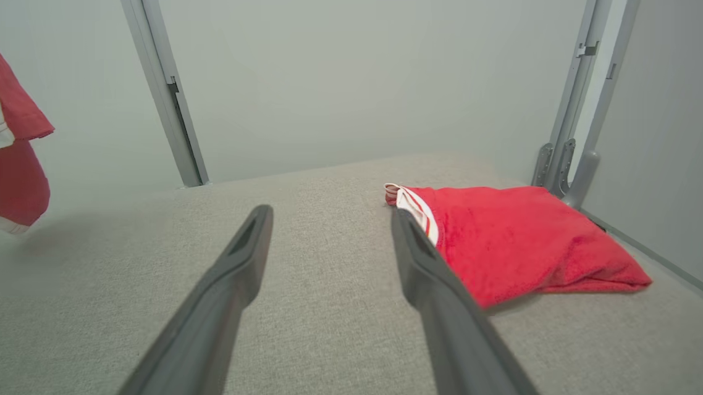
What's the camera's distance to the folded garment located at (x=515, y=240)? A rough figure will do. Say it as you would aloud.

twenty-eight centimetres

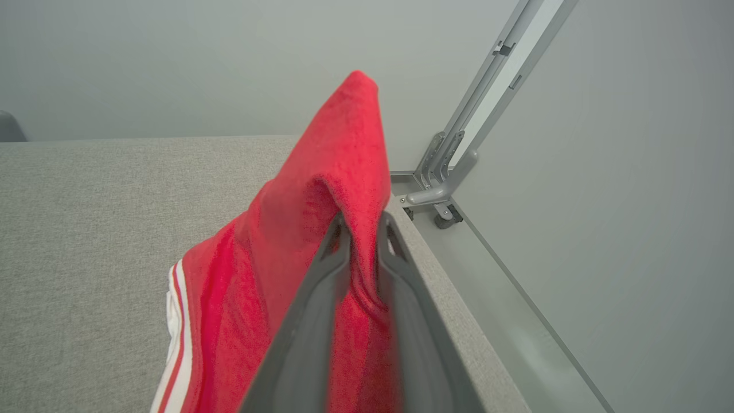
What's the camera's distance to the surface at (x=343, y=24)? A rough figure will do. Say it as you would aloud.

fifty-three centimetres

